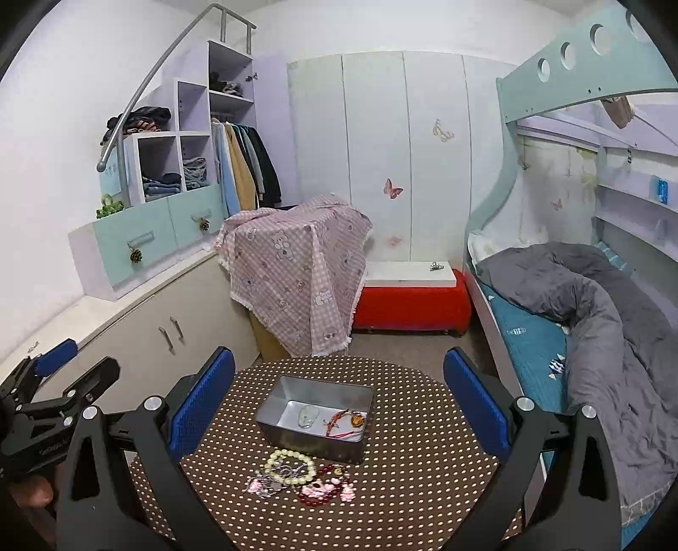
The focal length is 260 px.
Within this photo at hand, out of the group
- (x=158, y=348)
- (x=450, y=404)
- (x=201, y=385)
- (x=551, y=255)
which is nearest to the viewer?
(x=201, y=385)

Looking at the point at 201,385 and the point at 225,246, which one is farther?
the point at 225,246

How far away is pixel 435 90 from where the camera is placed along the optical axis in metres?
1.23

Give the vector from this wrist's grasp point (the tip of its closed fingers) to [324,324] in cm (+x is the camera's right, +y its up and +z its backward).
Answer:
(-5.9, -16.5, -94.9)

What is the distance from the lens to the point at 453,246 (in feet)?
5.32

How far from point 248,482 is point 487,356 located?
4.797ft

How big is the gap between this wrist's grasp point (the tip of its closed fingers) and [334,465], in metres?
0.26

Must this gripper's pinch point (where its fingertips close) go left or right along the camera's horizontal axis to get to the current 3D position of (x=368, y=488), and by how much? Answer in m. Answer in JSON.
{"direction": "right", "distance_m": 0.037}

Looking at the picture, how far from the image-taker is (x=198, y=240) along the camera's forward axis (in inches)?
42.86

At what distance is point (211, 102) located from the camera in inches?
44.55

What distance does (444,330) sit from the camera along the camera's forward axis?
158.3 cm

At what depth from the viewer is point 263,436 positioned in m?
0.33

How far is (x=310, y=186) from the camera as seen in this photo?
1671 mm

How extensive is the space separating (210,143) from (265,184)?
449 mm

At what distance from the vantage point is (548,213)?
1323 millimetres

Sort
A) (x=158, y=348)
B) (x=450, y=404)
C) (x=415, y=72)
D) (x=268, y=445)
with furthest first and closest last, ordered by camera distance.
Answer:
(x=415, y=72), (x=158, y=348), (x=450, y=404), (x=268, y=445)

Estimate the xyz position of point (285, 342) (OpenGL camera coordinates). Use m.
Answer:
(-0.257, -0.325, -1.243)

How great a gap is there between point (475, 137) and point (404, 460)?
168.7cm

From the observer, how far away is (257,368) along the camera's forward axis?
1.556ft

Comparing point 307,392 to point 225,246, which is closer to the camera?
point 307,392

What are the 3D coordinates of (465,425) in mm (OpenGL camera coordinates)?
(188, -220, -309)

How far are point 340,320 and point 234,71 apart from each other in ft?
5.88

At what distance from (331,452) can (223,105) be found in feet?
5.80

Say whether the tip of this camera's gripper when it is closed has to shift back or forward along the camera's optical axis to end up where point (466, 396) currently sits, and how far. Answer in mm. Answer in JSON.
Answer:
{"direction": "back", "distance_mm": 47}

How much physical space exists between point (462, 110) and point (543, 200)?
0.80m

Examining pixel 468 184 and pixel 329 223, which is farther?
pixel 468 184

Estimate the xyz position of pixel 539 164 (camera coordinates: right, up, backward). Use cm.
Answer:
(132.4, 73.5, -122.0)
